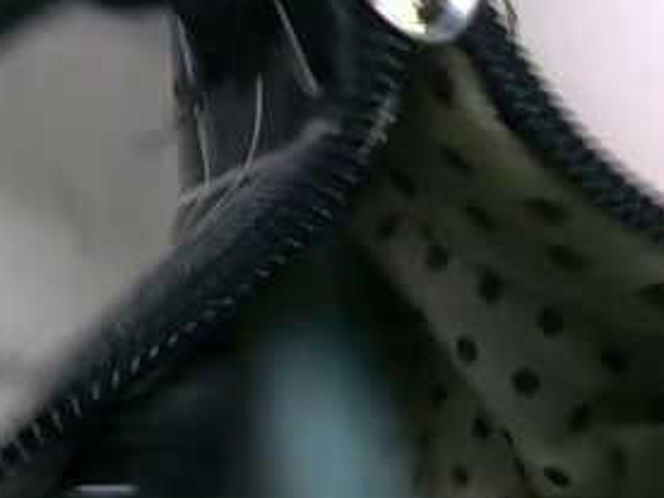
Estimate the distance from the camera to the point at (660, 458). 9.5 centimetres.
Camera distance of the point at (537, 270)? 9.1 centimetres.
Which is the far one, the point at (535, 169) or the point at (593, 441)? The point at (593, 441).
